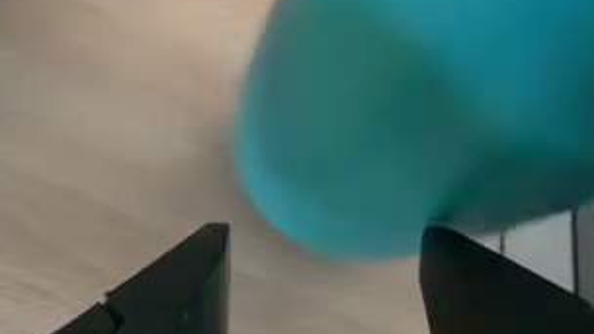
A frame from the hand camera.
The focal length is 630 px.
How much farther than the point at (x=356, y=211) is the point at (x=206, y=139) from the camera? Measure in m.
Depth difference is 0.042 metres.
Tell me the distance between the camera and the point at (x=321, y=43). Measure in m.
Looks like 0.100 metres.
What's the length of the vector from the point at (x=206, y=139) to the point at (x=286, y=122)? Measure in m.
Roughly 0.048 metres.
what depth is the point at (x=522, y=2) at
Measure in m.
Depth: 0.069 metres.
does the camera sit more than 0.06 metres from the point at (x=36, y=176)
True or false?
True.
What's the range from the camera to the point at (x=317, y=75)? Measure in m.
Around 0.104 metres.
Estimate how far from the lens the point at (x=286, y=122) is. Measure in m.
It's about 0.120 metres away.
